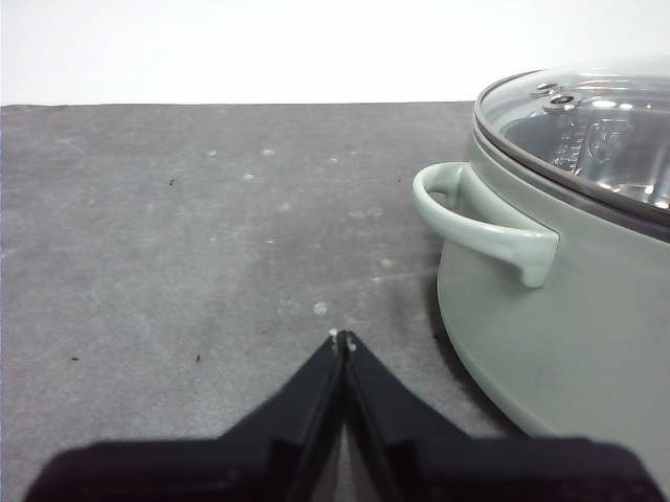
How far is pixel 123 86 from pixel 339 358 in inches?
28.63

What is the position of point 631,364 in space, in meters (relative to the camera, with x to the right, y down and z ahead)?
(0.104, 0.041, 0.172)

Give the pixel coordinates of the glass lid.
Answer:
(597, 126)

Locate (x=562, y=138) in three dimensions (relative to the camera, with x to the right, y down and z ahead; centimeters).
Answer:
(13.9, -7.2, 30.3)

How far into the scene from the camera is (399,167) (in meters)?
0.53

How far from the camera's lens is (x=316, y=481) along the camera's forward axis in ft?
0.29

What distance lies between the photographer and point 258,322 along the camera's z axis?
1.035ft

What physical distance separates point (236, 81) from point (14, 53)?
0.30m

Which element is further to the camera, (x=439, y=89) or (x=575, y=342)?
(x=439, y=89)

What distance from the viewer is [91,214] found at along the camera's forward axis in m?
0.43

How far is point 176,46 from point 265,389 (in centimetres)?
58.7

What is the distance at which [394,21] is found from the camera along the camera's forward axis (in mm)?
689

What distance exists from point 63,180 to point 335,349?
48.6cm

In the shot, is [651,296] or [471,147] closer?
[651,296]

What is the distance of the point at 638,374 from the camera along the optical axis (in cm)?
17.1

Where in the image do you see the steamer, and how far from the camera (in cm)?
(565, 335), 18.7 cm

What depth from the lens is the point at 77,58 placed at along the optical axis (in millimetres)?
677

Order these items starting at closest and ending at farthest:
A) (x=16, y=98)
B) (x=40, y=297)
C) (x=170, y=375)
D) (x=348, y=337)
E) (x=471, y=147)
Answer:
(x=348, y=337) → (x=471, y=147) → (x=170, y=375) → (x=40, y=297) → (x=16, y=98)

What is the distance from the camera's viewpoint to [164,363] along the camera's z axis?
0.934 feet
